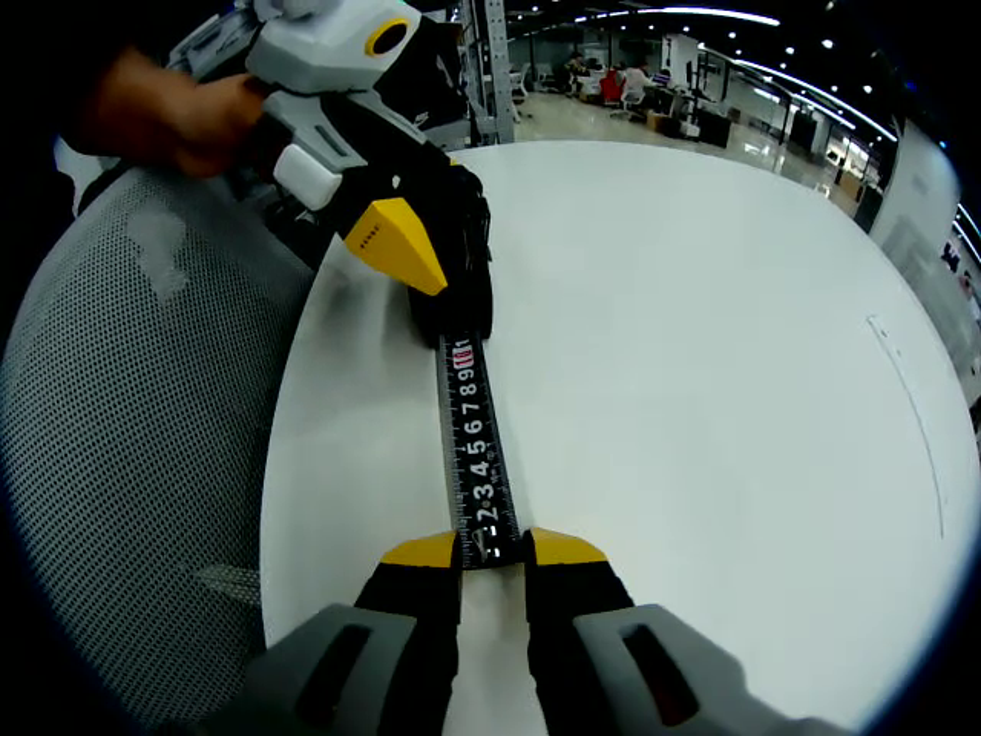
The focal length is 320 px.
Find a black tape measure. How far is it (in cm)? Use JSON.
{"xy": [482, 502], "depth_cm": 11.7}
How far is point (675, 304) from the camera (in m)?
0.193
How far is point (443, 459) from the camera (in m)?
0.149
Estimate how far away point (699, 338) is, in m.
0.176
